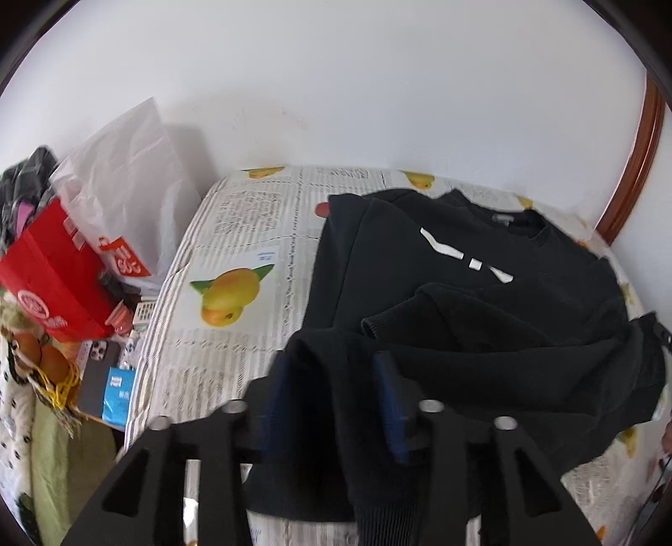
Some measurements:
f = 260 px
Input: Determine whether the fruit-print tablecloth near [235, 235] or the black sweatshirt near [462, 269] is closer to the camera.
1) the black sweatshirt 2) the fruit-print tablecloth
Output: 1
Input: Determine whether the white plastic bag near [126, 185] or point [459, 172] is closer to the camera.
1) the white plastic bag near [126, 185] 2) point [459, 172]
Output: 1
Input: Determine whether point [368, 250] or point [484, 196] is closer to the camera.
1) point [368, 250] 2) point [484, 196]
Output: 1
Input: Determine whether point [457, 318] or point [207, 209] is closer to the camera.
1) point [457, 318] 2) point [207, 209]
Output: 1
Input: does the camera sit more than 0.2 metres from point [211, 86]
1) Yes 2) No
Output: 1
Input: Estimate the camera's range to point [212, 261].
1) 0.17 metres 2) 0.24 metres 3) 0.35 metres 4) 0.11 metres
Output: 2
Input: Report the point-to-point distance between the fruit-print tablecloth near [235, 235] and the black sweatshirt near [462, 269].
1) 0.96 metres 2) 0.48 metres 3) 0.24 metres 4) 1.94 metres
Output: 3
